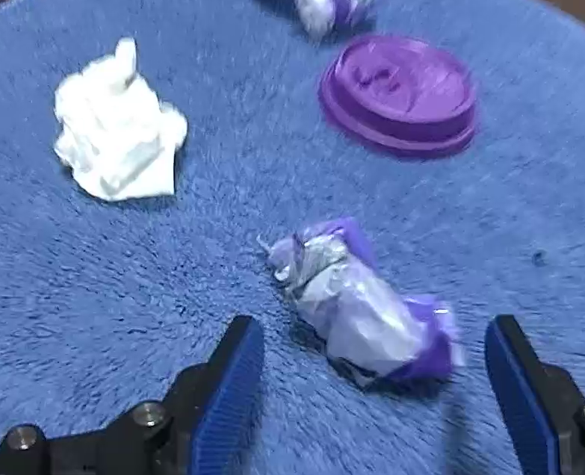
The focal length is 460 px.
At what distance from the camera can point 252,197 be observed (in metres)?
0.188

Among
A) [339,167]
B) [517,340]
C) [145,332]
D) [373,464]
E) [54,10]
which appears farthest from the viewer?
[54,10]

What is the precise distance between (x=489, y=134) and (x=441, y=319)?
0.128 m

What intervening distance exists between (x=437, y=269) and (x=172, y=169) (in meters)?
0.113

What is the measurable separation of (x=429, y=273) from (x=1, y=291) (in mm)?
172

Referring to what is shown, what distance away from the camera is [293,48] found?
251 mm

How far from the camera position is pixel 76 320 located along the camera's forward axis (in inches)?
6.09

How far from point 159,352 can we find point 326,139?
12.1 centimetres

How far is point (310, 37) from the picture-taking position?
25.8cm

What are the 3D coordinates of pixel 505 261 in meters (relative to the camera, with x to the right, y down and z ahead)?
(0.087, 0.011, 0.175)

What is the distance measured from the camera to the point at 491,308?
0.163m

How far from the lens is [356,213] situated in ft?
0.611

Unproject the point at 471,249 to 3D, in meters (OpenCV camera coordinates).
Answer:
(0.073, 0.006, 0.178)

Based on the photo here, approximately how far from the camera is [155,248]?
0.173 m

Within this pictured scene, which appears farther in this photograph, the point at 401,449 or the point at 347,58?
the point at 347,58

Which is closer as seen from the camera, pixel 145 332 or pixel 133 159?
pixel 145 332

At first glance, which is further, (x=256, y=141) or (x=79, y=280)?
(x=256, y=141)

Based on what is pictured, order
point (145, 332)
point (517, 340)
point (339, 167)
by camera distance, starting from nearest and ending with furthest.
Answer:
point (517, 340) → point (145, 332) → point (339, 167)

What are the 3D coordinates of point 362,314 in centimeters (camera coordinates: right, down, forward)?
(2.0, 2.2, 13.2)

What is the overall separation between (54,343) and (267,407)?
0.080 m

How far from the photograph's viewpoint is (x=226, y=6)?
0.276 m

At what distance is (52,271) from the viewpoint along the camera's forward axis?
0.164 meters

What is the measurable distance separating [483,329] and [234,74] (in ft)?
0.578
